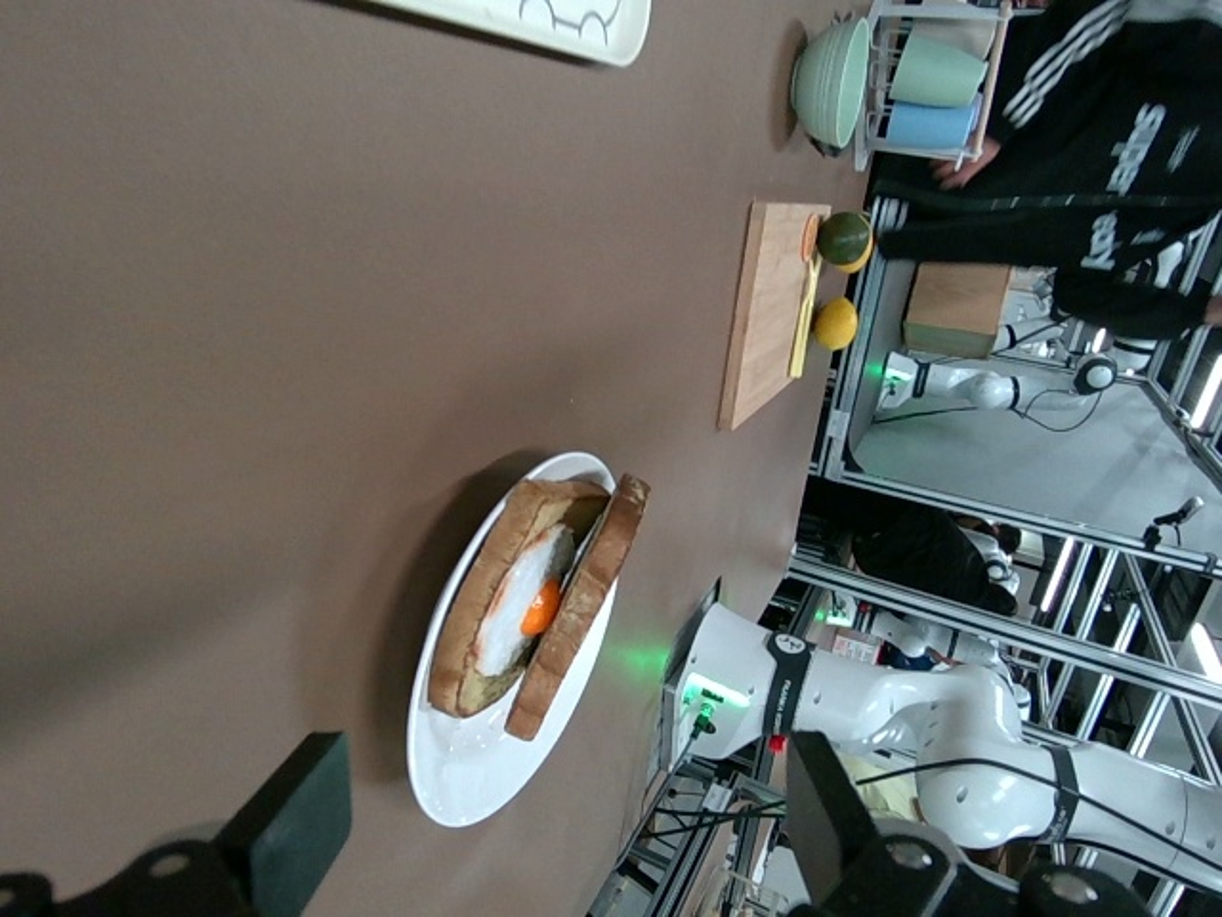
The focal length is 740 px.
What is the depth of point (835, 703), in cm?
86.5
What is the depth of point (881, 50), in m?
1.007
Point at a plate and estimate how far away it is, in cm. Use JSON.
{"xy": [461, 774], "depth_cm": 41.9}
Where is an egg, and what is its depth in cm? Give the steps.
Pixel: (539, 608)
Opposite edges: (488, 675), (563, 524)
Apparent size = sqrt((563 - 488)**2 + (675 - 524)**2) = 169 px
Physical size ~ 8.8 cm
Depth = focal length * physical size / apparent size = 740 * 8.8 / 169 = 38.5 cm
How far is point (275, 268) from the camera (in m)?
0.254
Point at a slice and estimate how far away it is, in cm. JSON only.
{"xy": [583, 612], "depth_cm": 37.7}
